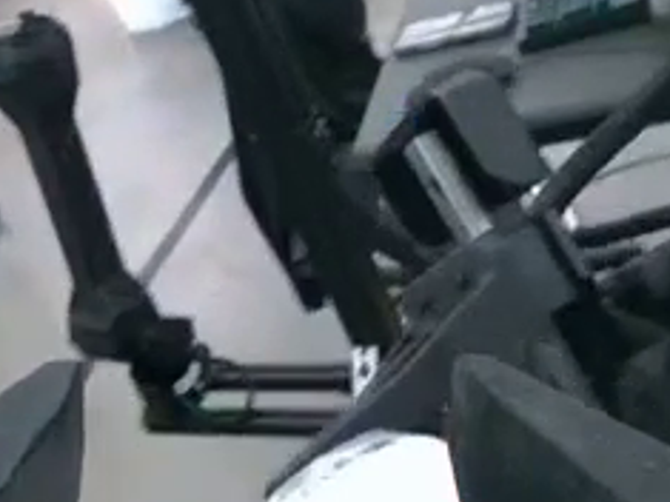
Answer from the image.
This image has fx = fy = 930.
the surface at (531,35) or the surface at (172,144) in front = the surface at (531,35)
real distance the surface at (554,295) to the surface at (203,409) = 67.4 cm
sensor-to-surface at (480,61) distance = 112.7 cm
